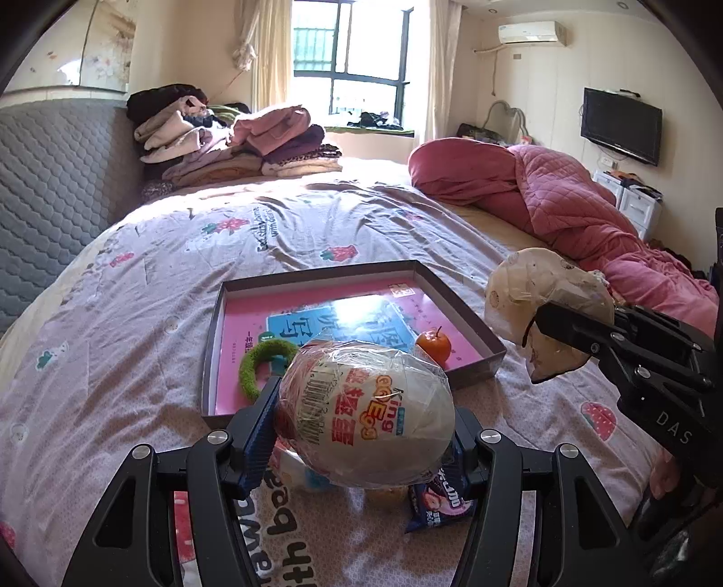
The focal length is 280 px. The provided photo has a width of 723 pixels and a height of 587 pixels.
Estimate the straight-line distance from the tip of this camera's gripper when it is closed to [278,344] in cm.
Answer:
16.7

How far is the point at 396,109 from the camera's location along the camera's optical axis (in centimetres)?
294.8

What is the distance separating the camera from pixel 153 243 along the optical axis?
0.501 metres

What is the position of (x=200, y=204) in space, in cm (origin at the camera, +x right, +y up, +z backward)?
(-47.7, 32.1, -70.9)

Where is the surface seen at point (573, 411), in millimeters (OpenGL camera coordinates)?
(236, -110, -221)

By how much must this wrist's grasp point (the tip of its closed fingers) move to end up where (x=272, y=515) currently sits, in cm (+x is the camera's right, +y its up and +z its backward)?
(-6.2, -11.5, -2.5)

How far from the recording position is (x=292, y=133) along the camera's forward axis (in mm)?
1022

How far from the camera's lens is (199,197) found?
758mm

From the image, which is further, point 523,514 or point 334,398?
point 523,514

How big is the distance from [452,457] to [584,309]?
101 mm

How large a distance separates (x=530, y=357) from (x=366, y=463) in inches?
4.54

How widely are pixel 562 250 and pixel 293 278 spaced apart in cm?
72.1

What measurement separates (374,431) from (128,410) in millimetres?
285

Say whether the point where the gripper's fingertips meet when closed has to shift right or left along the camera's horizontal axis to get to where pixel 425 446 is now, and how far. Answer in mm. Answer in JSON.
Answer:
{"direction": "right", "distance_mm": 20}

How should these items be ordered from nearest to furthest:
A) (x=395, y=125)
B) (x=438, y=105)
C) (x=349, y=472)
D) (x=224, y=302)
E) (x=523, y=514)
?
(x=349, y=472), (x=523, y=514), (x=224, y=302), (x=438, y=105), (x=395, y=125)

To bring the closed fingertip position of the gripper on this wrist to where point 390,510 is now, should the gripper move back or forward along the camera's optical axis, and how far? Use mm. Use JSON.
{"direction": "forward", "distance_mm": 36}

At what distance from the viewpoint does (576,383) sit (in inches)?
10.37

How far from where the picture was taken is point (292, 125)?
3.306 ft

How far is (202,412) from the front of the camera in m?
0.191

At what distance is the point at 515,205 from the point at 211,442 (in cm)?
92.1

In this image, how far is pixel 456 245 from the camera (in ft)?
1.863

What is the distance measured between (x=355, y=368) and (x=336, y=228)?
0.546 meters

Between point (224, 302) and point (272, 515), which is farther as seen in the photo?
point (224, 302)

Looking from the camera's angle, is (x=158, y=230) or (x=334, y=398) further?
(x=158, y=230)

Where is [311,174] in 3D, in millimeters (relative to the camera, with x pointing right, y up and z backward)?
(-202, 596, -1122)

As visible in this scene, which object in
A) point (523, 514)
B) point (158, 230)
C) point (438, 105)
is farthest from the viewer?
point (438, 105)

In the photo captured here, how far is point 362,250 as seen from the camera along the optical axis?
52.3 cm
